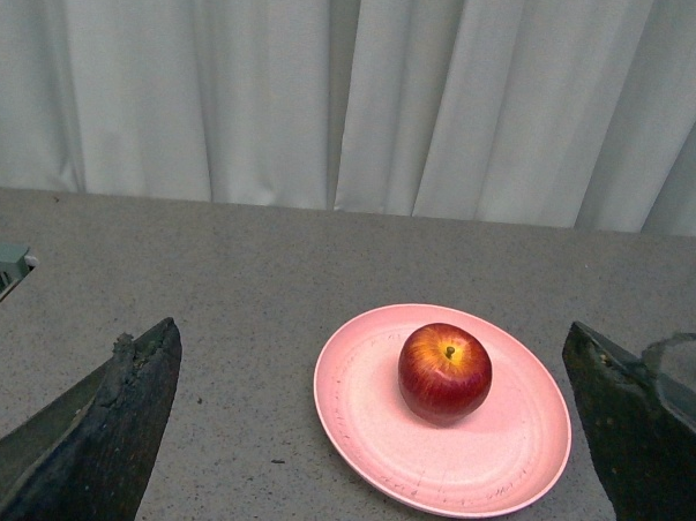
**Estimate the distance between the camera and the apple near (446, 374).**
I'd estimate 37.4 centimeters.

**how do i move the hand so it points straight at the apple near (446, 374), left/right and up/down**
Jog 8.8 centimeters right and 20.6 centimeters down.

